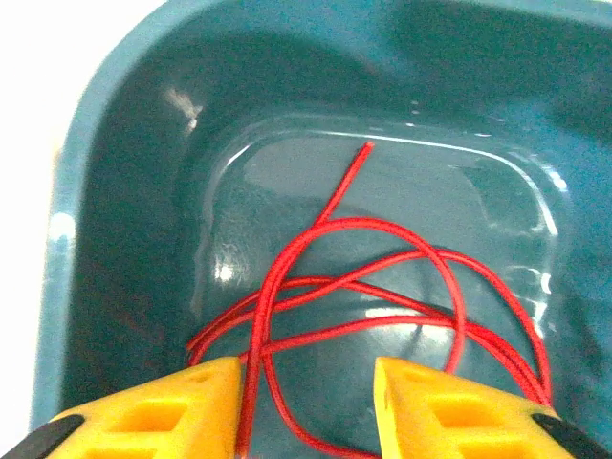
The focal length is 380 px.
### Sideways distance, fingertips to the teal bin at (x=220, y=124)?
2.7 centimetres to the left

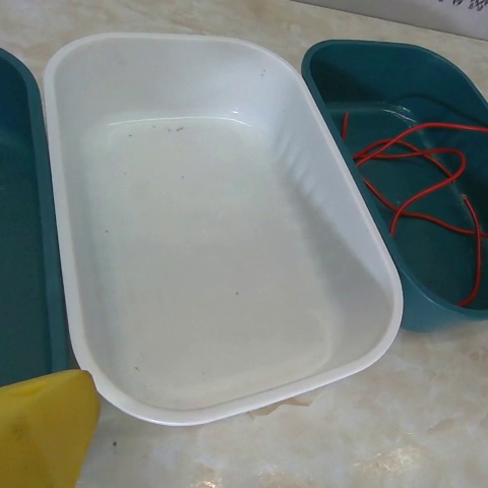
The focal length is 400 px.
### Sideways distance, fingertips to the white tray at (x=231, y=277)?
4.3 centimetres to the left

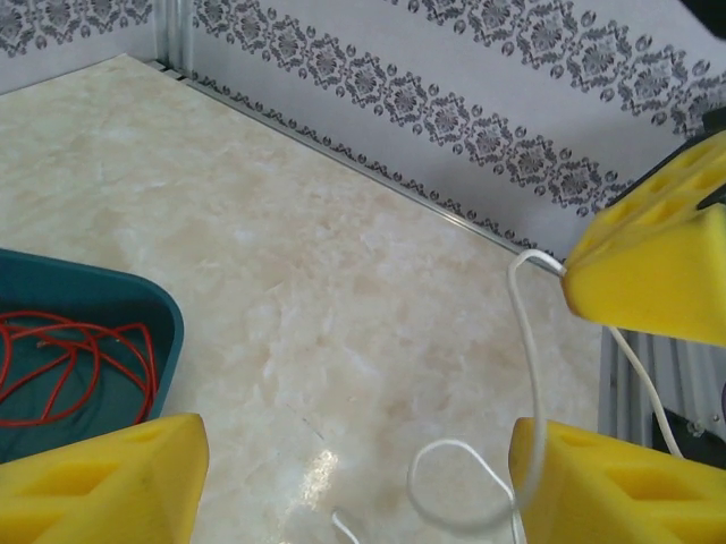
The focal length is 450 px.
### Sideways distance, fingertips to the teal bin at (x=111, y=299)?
17.2 centimetres to the left

